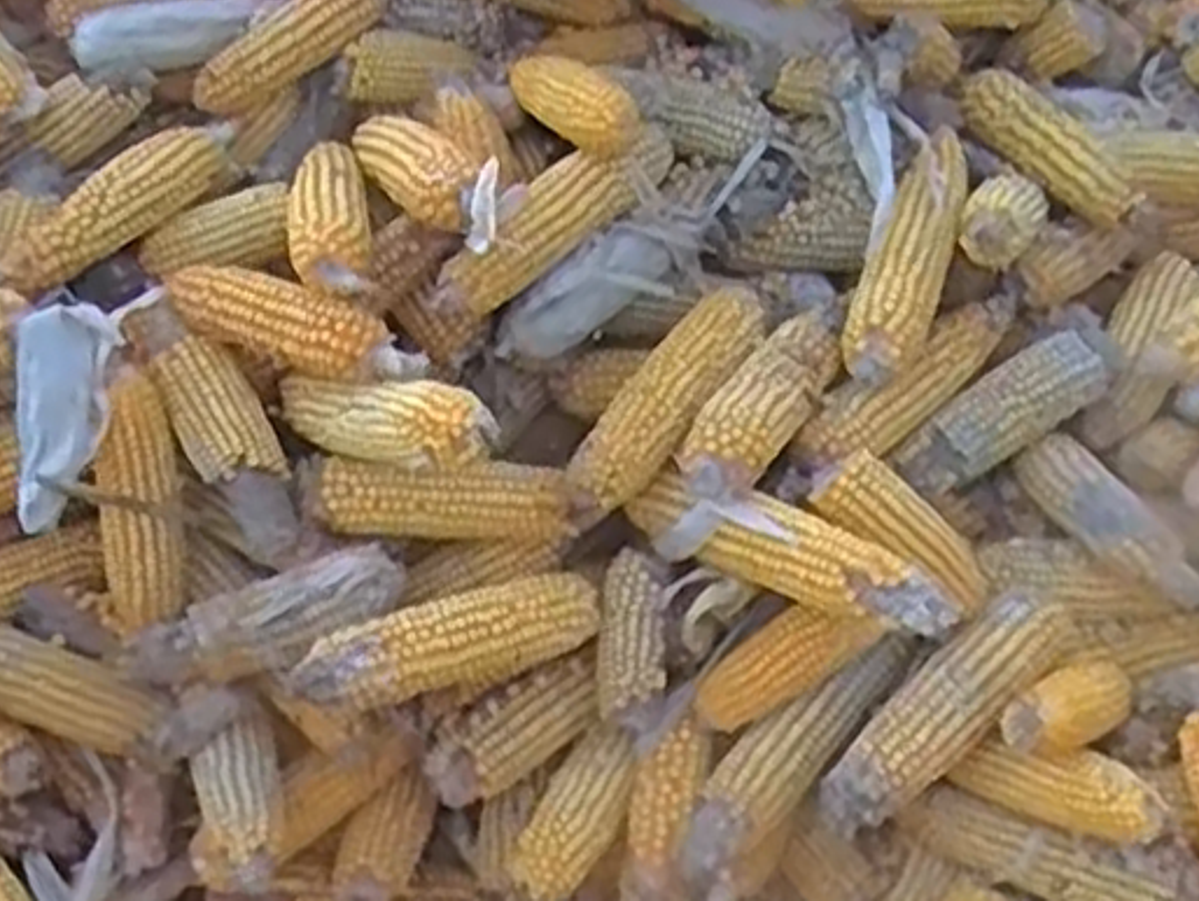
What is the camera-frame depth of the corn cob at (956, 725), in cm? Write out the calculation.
Edges: (1052, 599), (828, 825)
Actual span parallel to the image plane ≈ 17.8 cm
Apparent span = √((1052 − 828)² + (825 − 599)²) = 318 px
Focal length ≈ 1370 px
Depth = focal length × actual span / apparent span = 1370 × 17.8 / 318 = 76.7 cm
